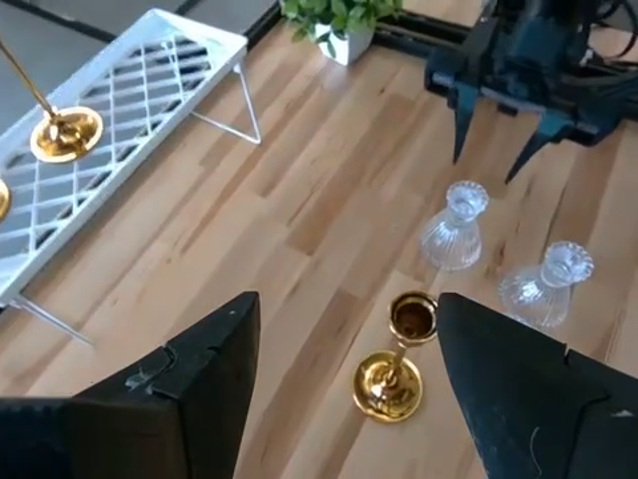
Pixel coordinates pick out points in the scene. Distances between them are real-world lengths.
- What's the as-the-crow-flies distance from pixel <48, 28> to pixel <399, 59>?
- I'd say 236.1 cm.
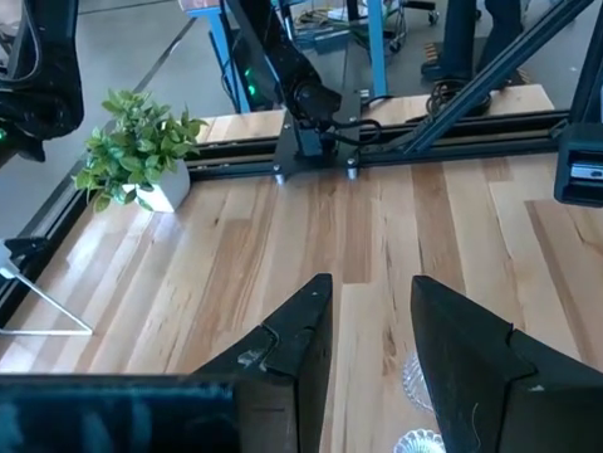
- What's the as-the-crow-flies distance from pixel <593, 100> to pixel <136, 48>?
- I'd say 368.6 cm.
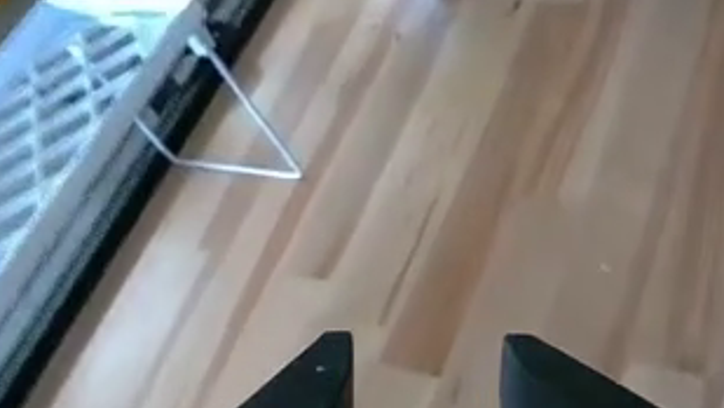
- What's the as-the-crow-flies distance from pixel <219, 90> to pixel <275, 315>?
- I'd say 24.2 cm.
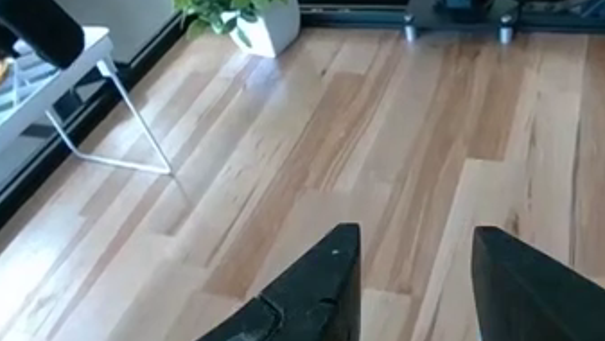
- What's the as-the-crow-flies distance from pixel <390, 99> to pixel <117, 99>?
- I'd say 32.4 cm.
